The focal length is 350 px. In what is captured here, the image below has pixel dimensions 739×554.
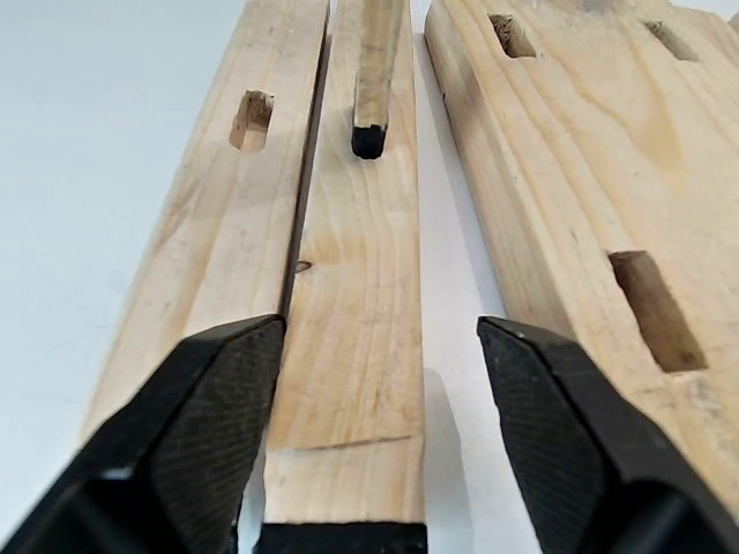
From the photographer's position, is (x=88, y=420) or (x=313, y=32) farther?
(x=313, y=32)

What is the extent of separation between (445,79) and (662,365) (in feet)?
0.515

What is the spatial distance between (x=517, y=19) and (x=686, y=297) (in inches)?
5.81

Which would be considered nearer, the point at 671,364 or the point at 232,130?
the point at 671,364

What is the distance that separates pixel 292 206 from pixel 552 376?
92 millimetres

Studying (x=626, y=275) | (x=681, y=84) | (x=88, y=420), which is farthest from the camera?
(x=681, y=84)

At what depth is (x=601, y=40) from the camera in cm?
15.9

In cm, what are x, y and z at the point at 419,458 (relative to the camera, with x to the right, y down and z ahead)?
(1.0, 3.6, 7.9)

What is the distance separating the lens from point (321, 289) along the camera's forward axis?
3.94 inches

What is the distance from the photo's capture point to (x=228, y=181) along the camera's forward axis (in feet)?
0.393

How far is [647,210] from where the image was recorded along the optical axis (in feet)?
0.369

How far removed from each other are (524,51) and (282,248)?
14.5cm

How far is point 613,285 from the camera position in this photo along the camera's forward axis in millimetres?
99

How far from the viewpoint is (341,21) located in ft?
0.544

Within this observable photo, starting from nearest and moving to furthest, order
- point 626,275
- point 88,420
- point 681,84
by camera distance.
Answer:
1. point 88,420
2. point 626,275
3. point 681,84

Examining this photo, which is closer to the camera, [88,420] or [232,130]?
[88,420]

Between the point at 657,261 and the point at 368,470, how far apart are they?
0.332ft

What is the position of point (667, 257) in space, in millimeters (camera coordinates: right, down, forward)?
(87, -13, 104)

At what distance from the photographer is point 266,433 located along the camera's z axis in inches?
3.35

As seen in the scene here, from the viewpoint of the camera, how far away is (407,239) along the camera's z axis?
0.108 m

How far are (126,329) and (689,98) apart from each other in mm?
223

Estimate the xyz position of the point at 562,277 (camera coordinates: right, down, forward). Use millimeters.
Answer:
(53, -7, 99)

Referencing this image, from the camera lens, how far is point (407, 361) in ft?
0.297
